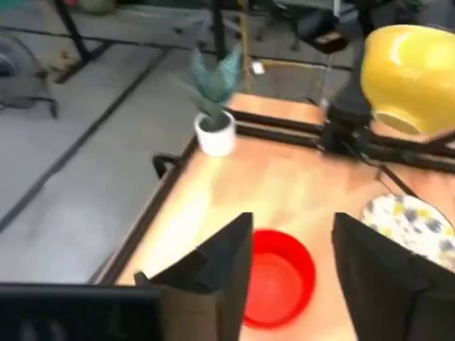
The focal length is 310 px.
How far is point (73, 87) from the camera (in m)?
2.58
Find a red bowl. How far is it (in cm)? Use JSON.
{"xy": [282, 278], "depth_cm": 39.9}
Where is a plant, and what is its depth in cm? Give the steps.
Location: (216, 81)
Endpoints: (194, 88), (237, 88)
Span in pixels = 237 − 194 = 43 px
True span ≈ 9.8 cm
Distance = focal length × true span ÷ span in pixels = 310 × 9.8 ÷ 43 = 70.7 cm
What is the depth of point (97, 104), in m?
2.40
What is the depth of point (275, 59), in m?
3.02
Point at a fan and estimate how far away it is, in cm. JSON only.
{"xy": [6, 74], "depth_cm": 228.5}
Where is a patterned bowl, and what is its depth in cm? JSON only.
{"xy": [400, 216], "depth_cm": 43.8}
